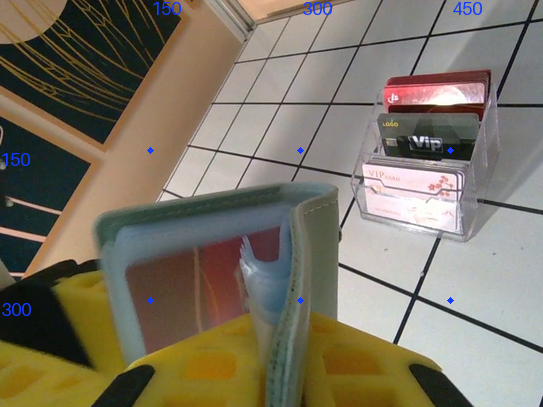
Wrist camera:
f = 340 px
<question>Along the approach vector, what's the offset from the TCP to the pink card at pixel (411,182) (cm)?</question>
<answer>approximately 20.3 cm</answer>
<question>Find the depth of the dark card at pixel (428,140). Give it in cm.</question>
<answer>approximately 29.5 cm</answer>
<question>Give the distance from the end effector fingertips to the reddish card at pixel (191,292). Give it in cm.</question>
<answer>approximately 3.4 cm</answer>
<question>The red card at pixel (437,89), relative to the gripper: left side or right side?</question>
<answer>right</answer>
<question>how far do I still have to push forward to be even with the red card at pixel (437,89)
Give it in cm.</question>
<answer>approximately 22.7 cm</answer>
